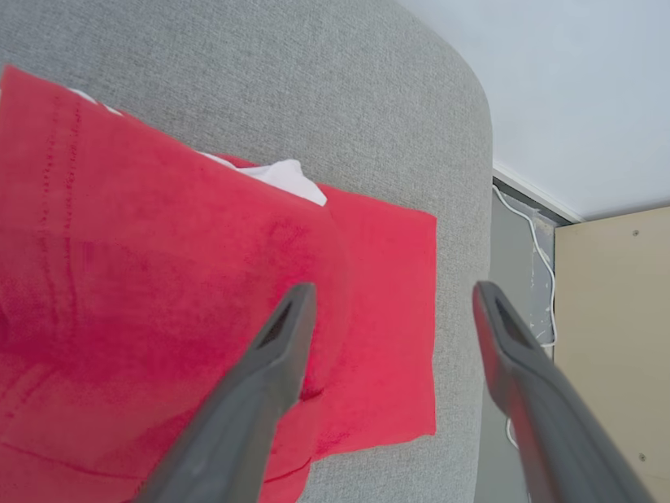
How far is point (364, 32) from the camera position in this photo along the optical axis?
1.038ft

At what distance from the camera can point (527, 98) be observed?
59.7cm

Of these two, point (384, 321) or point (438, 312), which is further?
point (438, 312)

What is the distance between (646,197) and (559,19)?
2.034ft

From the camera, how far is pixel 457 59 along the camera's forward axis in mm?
387

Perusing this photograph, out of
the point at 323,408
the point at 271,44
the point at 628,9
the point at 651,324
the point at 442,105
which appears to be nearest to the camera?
the point at 323,408

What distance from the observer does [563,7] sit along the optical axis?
42.8 cm

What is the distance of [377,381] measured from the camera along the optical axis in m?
0.247

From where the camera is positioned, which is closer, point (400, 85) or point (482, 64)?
point (400, 85)

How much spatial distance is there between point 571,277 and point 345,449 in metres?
0.963

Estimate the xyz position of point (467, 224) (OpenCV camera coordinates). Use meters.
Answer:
(0.123, -0.025, 0.356)

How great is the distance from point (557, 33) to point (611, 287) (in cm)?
68.2

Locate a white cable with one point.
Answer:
(539,250)

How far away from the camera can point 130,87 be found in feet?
0.703

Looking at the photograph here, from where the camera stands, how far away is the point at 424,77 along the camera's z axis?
1.153 ft

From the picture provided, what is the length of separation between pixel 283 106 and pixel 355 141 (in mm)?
56

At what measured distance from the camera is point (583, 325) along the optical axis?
92.5cm

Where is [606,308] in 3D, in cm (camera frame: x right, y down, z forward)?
(66.3, 14.1, 88.2)
